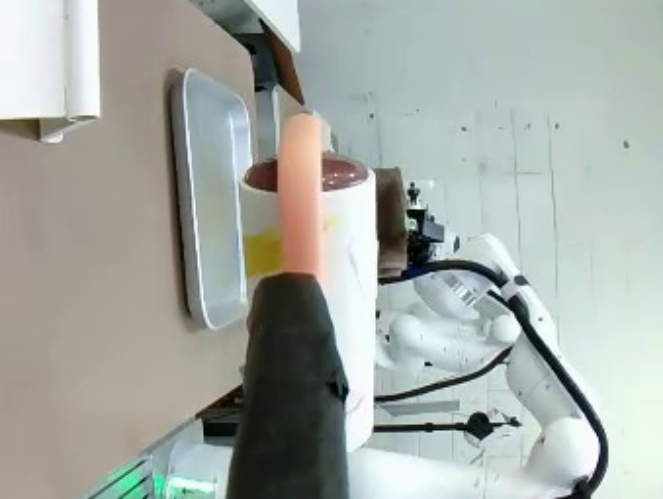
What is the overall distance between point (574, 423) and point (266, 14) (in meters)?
1.031

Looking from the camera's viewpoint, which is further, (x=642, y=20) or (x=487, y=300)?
(x=642, y=20)

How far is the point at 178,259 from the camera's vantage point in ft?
2.981

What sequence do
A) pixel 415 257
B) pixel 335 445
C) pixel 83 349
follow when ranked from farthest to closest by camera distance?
pixel 415 257 > pixel 83 349 > pixel 335 445

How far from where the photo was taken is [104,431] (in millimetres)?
677

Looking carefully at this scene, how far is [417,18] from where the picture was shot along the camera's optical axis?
12.543 ft

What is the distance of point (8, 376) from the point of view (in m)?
0.524

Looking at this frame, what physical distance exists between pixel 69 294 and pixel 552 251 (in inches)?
134.98

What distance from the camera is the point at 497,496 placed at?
103.9 cm

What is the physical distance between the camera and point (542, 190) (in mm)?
3745

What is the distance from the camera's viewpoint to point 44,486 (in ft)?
1.824

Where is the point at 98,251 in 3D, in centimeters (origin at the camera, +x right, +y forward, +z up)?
(-23.5, 69.7, 0.1)

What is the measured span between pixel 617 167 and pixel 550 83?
57.3 cm

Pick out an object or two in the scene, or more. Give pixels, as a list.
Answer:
- white cup (339,280)

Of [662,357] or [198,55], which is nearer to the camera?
[198,55]

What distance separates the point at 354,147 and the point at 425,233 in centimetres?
274.4

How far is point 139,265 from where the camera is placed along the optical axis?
0.791 meters

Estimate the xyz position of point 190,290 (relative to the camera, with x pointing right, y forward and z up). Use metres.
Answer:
(-0.182, 0.907, -0.052)
